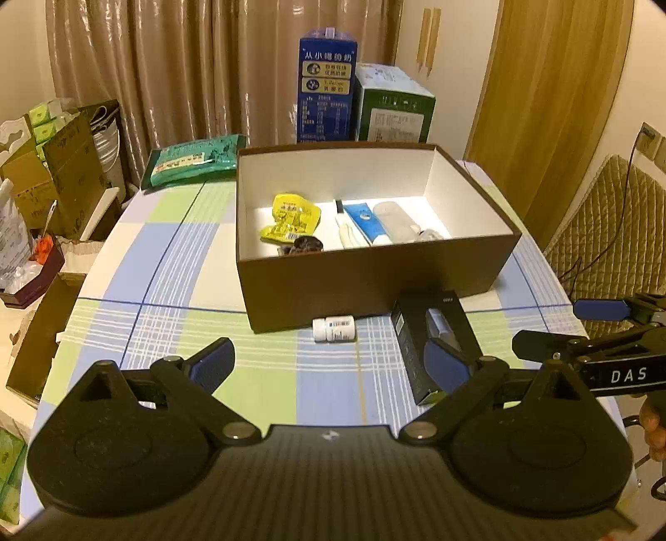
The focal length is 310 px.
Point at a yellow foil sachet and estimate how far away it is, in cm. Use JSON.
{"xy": [291, 217], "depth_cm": 47.8}
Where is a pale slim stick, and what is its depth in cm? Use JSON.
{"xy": [347, 234], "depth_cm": 47.6}
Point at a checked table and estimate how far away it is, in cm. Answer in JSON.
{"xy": [175, 266], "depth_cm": 41.9}
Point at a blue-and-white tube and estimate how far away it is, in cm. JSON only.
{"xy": [369, 220], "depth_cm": 49.7}
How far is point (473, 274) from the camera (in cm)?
37.4
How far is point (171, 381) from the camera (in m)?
0.08
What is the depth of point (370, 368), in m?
0.34
